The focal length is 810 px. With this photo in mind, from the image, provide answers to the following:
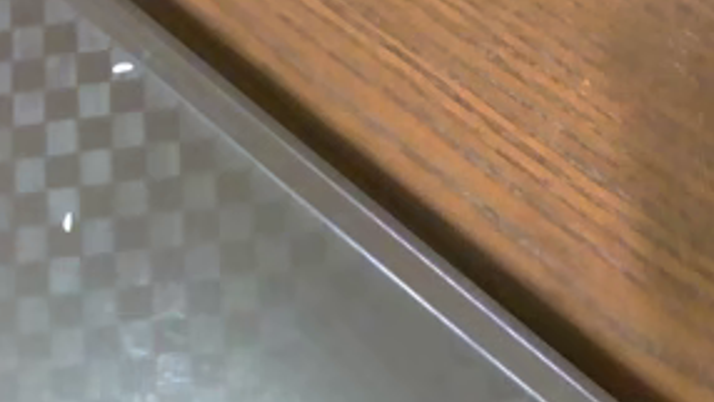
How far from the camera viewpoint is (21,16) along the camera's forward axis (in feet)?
1.047

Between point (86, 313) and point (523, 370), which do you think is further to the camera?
point (86, 313)

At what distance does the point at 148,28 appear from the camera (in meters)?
0.304

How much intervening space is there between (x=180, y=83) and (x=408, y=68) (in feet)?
0.268

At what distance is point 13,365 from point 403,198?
5.80 inches

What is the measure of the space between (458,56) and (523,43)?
0.077ft

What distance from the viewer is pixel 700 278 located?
0.261m

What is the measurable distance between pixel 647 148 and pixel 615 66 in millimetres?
32

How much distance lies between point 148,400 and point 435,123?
0.137 m

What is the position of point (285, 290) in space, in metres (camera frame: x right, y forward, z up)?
(-0.023, 0.282, -0.031)

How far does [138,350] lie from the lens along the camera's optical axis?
0.942 feet

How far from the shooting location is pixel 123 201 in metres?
0.298

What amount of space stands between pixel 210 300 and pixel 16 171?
0.287 feet

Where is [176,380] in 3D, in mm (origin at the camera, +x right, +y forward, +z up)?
(-61, 283, -62)

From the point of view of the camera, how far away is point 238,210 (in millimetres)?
290

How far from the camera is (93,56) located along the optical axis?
12.24 inches

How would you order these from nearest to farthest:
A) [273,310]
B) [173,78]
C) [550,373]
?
[550,373], [273,310], [173,78]

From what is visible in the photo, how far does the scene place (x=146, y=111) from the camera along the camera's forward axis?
303 millimetres

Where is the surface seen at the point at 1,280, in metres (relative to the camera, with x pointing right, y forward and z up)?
(-0.124, 0.301, -0.029)

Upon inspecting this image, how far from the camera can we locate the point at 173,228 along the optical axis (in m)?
0.293

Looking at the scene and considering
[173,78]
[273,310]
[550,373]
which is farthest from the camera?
[173,78]

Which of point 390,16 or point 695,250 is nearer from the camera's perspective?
point 695,250

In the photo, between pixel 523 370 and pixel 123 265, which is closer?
pixel 523 370
